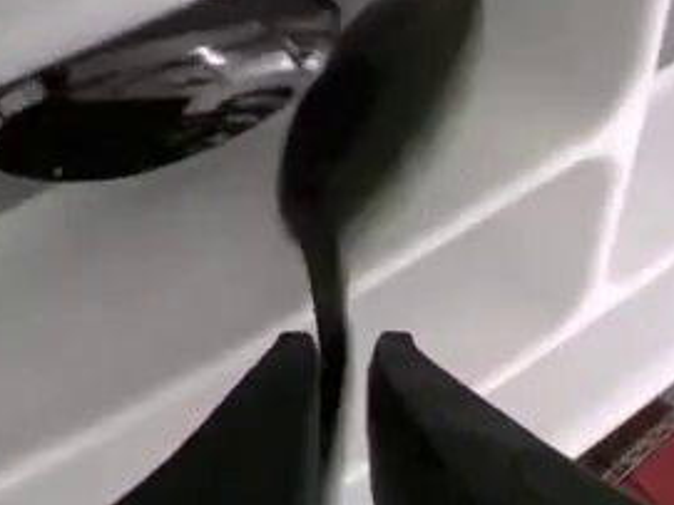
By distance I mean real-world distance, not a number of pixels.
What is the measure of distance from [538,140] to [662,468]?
2.311 metres

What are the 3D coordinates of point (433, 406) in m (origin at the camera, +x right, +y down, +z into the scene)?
(0.010, 0.016, 0.083)

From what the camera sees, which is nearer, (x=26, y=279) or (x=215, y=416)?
(x=215, y=416)

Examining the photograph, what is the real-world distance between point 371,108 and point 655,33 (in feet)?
0.147

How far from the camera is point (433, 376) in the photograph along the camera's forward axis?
0.092 m

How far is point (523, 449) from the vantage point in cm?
7.5

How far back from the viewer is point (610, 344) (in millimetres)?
222

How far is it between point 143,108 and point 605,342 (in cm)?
15.5

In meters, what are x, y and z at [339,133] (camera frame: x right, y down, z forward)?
(0.000, -0.017, 0.116)

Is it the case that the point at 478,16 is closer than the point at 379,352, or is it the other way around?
the point at 379,352

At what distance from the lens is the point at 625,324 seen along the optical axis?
0.735 ft

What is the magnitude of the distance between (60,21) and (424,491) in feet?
0.192

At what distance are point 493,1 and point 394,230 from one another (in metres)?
0.042

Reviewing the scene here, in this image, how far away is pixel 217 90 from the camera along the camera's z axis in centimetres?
11.2

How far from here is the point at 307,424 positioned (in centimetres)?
8.2

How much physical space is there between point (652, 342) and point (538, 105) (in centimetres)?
11.2

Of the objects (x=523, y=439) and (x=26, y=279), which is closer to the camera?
(x=523, y=439)

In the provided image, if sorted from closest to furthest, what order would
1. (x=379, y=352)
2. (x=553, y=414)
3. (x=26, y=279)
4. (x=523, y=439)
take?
1. (x=523, y=439)
2. (x=379, y=352)
3. (x=26, y=279)
4. (x=553, y=414)

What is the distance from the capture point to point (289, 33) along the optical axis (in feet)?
0.368

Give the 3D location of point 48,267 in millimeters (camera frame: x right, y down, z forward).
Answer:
(-47, 2, 127)

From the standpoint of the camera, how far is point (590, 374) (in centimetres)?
21.8

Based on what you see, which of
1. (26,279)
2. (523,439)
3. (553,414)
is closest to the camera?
(523,439)

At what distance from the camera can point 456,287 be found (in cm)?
17.6
